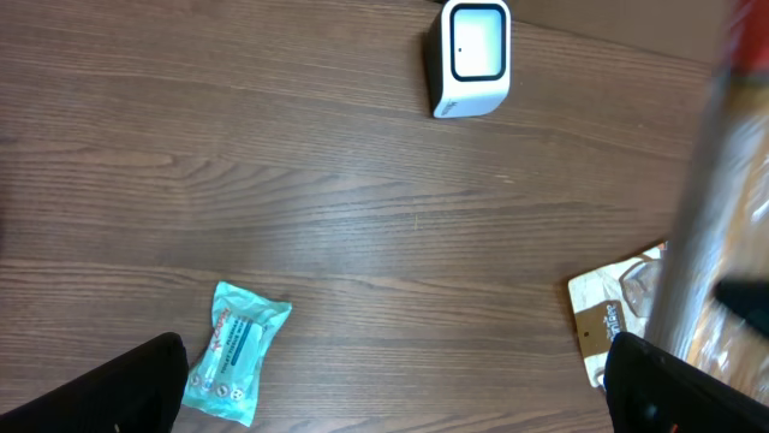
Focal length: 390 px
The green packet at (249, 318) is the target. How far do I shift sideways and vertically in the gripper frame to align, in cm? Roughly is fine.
left 15, then down 21
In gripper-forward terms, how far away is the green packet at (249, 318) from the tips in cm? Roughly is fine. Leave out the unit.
25
